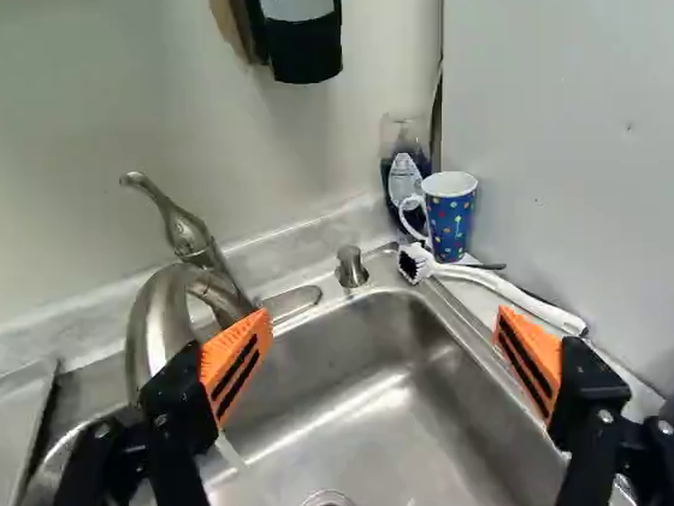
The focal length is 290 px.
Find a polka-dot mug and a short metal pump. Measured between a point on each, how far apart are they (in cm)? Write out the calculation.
Polka-dot mug: pixel (449, 216), depth ≈ 45.2 cm
Short metal pump: pixel (352, 269), depth ≈ 48.6 cm
Difference across the image ≈ 17.9 cm
Depth difference = 48.6 − 45.2 = 3.4 cm
Distance = √(difference across the image² + depth difference²) = √(17.9² + 3.4²) = 18.2 cm
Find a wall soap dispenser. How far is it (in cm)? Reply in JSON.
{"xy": [299, 10], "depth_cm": 30.2}
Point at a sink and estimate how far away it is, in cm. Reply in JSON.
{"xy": [382, 394], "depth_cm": 54.3}
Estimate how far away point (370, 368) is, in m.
0.549
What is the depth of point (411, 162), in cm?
47.7
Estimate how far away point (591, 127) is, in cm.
28.6
